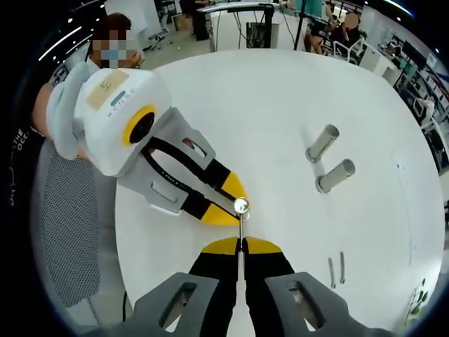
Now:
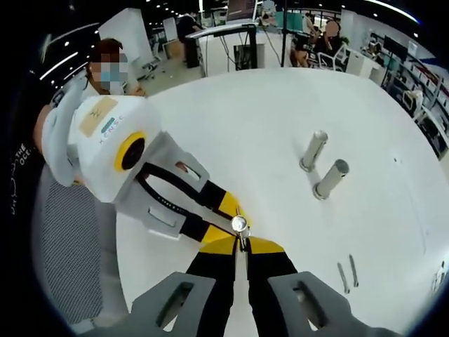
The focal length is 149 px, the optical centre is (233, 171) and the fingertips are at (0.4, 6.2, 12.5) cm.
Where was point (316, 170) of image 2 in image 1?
[321, 163]
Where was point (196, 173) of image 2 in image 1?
[202, 151]
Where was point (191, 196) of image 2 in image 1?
[195, 173]
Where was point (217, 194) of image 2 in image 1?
[221, 173]
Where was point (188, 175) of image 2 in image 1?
[194, 152]
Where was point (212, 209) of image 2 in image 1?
[214, 188]
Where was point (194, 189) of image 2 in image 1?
[199, 167]
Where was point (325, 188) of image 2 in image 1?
[328, 183]
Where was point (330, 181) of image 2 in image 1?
[334, 177]
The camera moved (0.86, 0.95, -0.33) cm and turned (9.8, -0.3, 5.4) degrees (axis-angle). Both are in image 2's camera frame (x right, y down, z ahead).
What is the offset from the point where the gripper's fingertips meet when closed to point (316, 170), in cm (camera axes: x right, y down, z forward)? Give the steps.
Match in image 1: (321, 163)
Lens distortion: too large to triangulate
Depth by eye ≈ 20.1 cm
Right of the camera ≈ 12.4 cm
Down from the camera ≈ -0.1 cm
Offset = (right, down, depth) - fingertips = (12.4, -0.1, 20.1) - (0.4, 6.2, 12.5) = (12.0, -6.3, 7.6) cm
If I closed now, would that point be between the fingertips? no
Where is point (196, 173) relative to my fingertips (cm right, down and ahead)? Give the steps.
Match in image 1: (202, 151)
Lens distortion: small
With the camera's turn undone = (202, 151) rotated by (-9.8, 0.3, -5.4) degrees = (202, 180)
Disparity in y = 180 - 173 = 7 px, too small to triangulate
Depth by eye ≈ 13.7 cm
Right of the camera = (x - centre x) * depth / focal length = (196 - 233) * 13.7 / 149 = -3.4 cm
Down from the camera = (y - centre y) * depth / focal length = (173 - 171) * 13.7 / 149 = 0.2 cm
Offset = (right, down, depth) - fingertips = (-3.4, 0.2, 13.7) - (0.4, 6.2, 12.5) = (-3.8, -6.0, 1.2) cm
If I closed now, would that point be between the fingertips? no
